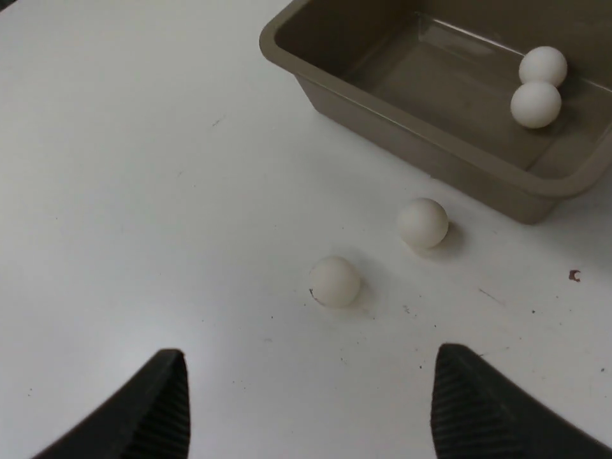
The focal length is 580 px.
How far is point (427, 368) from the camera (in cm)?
42.9
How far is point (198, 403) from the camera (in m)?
0.451
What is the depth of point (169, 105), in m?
0.637
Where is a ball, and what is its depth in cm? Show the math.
Location: (537, 97)
Edge pixels: (536, 81), (536, 128)
Size in pixels = 128 − 81 = 47 px
True size ≈ 3.9 cm
Distance = focal length × true size ÷ size in pixels = 580 × 3.9 ÷ 47 = 48.1 cm
